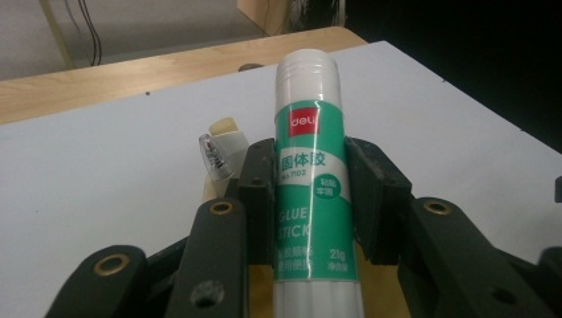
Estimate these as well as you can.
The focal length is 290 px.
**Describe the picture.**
A black gripper holds an upright green and white glue stick above a white table, with a small clear and whitish object behind it.

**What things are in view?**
A green and white glue stick, black gripper fingers, a small clear and whitish object, and a white tabletop with a wooden edge are in view.

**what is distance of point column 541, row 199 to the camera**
About 297 mm.

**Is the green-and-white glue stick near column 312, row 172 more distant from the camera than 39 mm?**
Yes

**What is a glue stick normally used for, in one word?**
Gluing

